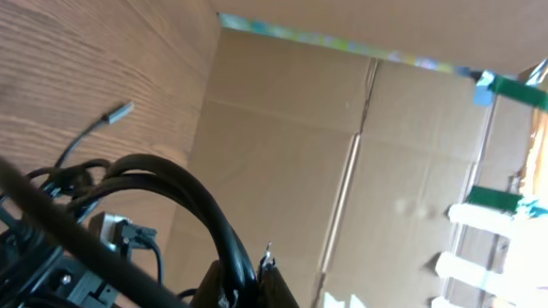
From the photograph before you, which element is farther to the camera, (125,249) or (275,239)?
(275,239)

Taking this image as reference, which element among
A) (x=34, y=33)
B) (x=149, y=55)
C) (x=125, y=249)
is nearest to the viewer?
(x=125, y=249)

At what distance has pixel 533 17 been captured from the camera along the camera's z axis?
25.44 inches

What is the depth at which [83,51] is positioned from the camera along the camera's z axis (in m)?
0.448

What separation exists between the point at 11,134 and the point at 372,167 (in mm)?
810

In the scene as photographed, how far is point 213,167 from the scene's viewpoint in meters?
0.967

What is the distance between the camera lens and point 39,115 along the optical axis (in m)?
0.398

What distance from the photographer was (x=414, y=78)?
961 mm

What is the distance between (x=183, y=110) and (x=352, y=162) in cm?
46.6

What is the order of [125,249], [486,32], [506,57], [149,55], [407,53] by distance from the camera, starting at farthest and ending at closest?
[407,53] → [506,57] → [486,32] → [149,55] → [125,249]

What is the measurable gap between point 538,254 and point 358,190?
47.2 cm

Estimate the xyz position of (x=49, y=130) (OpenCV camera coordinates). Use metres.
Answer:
(-0.284, -0.030, 0.419)

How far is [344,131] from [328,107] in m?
0.080

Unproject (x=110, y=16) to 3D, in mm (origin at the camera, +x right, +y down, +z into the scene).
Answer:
(-236, -199, 485)

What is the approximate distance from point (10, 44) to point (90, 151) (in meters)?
0.206

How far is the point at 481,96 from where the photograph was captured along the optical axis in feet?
3.109

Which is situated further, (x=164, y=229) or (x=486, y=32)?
(x=164, y=229)

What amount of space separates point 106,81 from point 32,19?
0.159 m

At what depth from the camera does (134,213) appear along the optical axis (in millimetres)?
714

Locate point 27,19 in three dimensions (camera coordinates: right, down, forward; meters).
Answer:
(-0.263, -0.143, 0.351)

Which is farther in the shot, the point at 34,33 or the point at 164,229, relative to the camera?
the point at 164,229

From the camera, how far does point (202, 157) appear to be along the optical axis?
0.971m

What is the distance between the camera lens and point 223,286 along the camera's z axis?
0.077 metres
